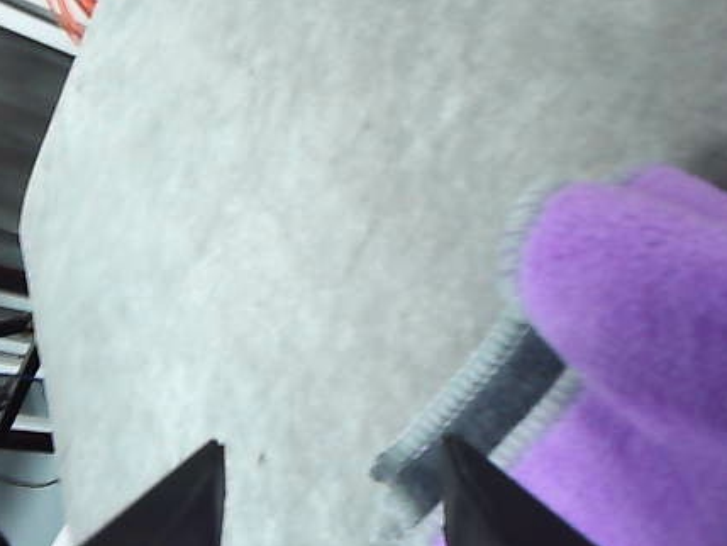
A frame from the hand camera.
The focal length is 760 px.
<question>Give me the range from the camera to pixel (590, 336).</question>
<answer>about 14.4 centimetres</answer>
<question>In terms of depth, which comes first from the camera: pixel (149, 453) or pixel (724, 155)?</question>
<answer>pixel (724, 155)</answer>
<question>Estimate the camera's range to pixel (78, 360).</question>
<answer>about 44.0 centimetres</answer>
<question>what depth is pixel (548, 423) at</question>
<answer>about 15.9 centimetres</answer>
<question>I wonder if pixel (227, 395) is further away from the camera than pixel (578, 129). True or false?</question>
<answer>true</answer>
